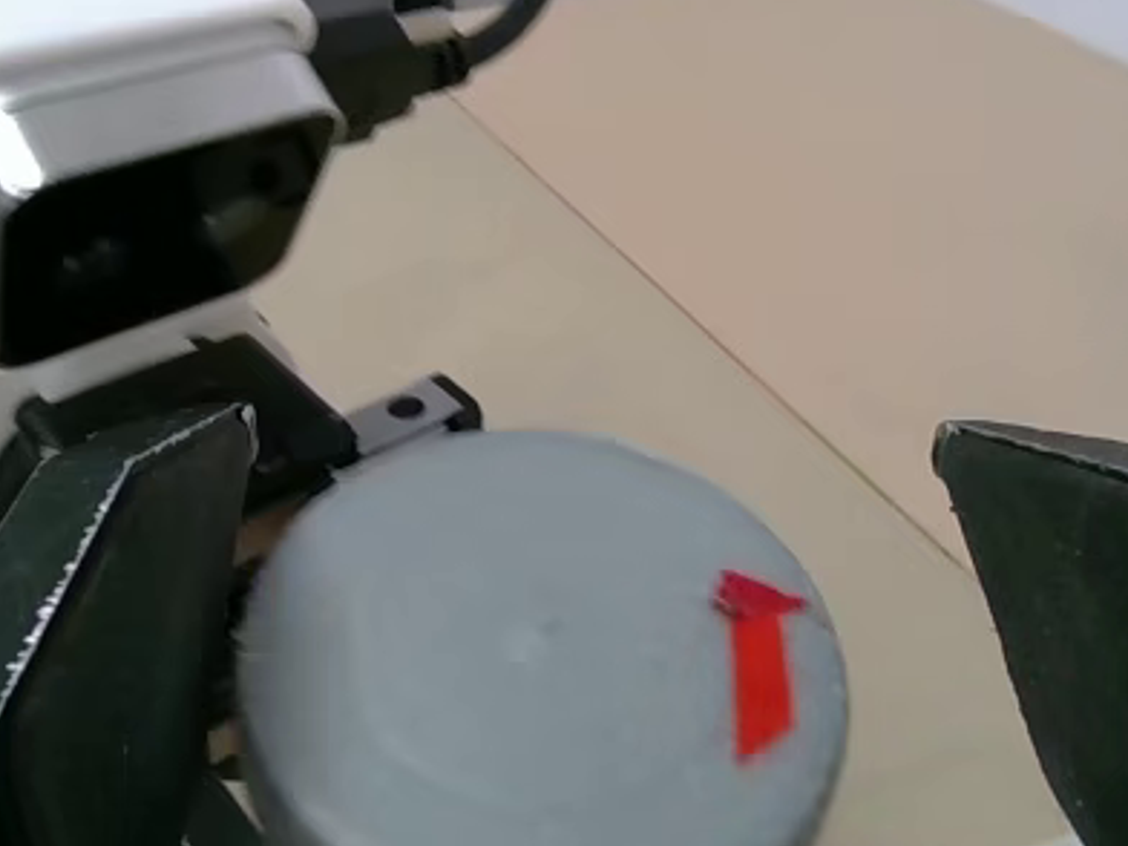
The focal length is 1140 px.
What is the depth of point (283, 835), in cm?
8.1
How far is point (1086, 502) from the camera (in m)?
0.079
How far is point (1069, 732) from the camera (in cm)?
8.1
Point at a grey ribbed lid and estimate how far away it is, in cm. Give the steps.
Pixel: (539, 689)
Opposite edges: (245, 620), (844, 750)
Size in the image = √((844 - 245)² + (750 - 620)²) = 613 px
True size ≈ 4.7 cm
Depth = focal length × true size / size in the image = 1140 × 4.7 / 613 = 8.7 cm
